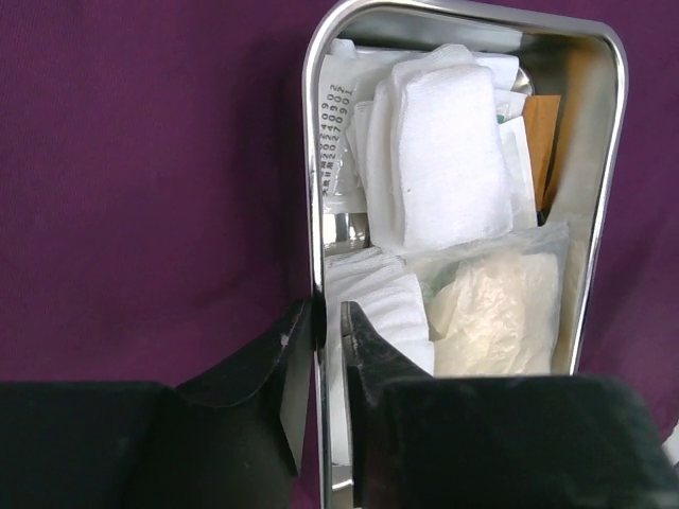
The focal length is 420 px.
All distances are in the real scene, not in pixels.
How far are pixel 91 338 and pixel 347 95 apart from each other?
133 mm

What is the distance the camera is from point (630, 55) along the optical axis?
23.9 cm

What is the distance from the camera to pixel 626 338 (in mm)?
326

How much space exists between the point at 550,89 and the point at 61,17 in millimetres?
204

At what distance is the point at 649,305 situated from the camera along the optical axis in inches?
12.92

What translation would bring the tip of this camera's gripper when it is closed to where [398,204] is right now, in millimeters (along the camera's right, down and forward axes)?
(27, -38, 8)

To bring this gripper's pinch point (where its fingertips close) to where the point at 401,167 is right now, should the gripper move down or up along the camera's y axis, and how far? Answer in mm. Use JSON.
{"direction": "up", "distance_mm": 50}

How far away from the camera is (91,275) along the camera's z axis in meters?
0.150

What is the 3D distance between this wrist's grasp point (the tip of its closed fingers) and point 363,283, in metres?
0.028

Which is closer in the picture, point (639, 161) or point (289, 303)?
point (289, 303)

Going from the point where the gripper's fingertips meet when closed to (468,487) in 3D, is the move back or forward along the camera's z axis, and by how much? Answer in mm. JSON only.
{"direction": "back", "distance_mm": 116}

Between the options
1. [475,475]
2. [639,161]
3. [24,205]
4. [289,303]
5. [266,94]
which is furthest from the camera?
[639,161]

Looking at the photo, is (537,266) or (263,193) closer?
(263,193)

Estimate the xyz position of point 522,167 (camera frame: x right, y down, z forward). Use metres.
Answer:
(0.090, -0.047, 0.207)

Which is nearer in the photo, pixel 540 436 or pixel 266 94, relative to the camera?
pixel 540 436

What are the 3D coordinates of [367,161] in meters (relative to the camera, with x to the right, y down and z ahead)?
(0.009, -0.037, 0.157)

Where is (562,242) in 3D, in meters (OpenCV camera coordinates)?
(0.112, -0.009, 0.210)

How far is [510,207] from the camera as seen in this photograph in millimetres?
177

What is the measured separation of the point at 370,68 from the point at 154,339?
0.136 m

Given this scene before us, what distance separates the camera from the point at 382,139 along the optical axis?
0.504 ft

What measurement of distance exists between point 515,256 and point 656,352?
0.258m

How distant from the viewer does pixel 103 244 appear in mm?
149

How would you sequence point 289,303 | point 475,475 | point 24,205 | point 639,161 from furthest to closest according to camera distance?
point 639,161, point 289,303, point 24,205, point 475,475

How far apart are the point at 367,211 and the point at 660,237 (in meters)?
0.267

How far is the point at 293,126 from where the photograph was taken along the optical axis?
0.167m

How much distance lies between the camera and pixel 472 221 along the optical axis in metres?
0.169

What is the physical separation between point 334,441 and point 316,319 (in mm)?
63
